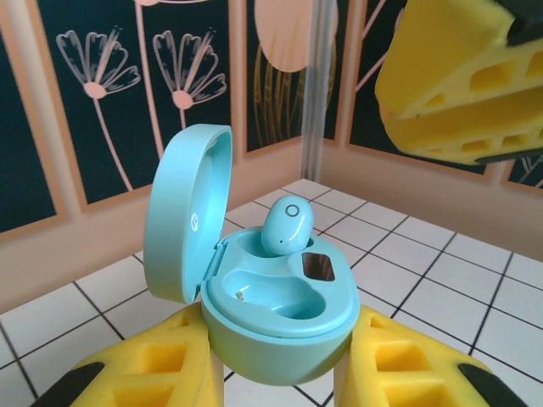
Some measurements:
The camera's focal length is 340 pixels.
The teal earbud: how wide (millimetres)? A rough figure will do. 14 mm
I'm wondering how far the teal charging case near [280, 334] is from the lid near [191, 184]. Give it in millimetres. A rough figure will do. 35 mm
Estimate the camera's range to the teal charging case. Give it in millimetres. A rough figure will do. 68 mm
